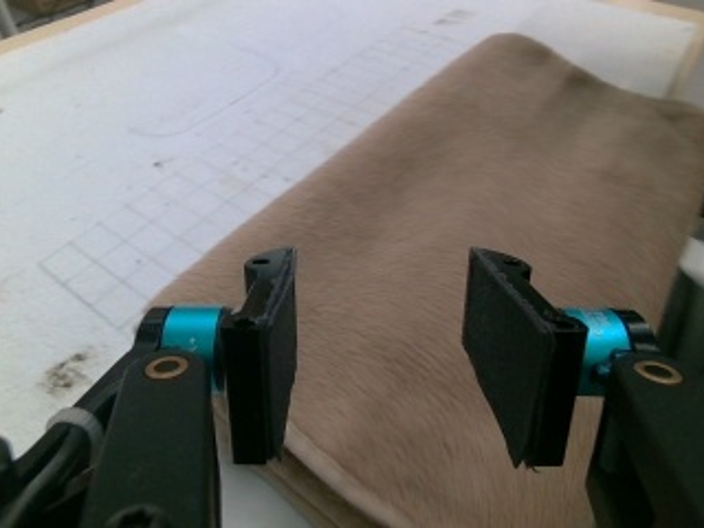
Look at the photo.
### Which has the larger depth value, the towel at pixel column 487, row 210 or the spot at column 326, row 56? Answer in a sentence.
Of the pair the towel at pixel column 487, row 210 and the spot at column 326, row 56, the one farther out is the spot at column 326, row 56.

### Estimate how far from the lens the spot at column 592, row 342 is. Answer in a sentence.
The distance from the camera to the spot at column 592, row 342 is 0.077 m.

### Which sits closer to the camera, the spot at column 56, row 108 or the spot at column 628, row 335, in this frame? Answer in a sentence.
Looking at the spot at column 56, row 108 and the spot at column 628, row 335, the camera sits closer to the spot at column 628, row 335.

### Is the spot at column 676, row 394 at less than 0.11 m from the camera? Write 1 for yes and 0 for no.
1

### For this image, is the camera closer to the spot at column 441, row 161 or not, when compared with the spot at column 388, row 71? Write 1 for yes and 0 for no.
1

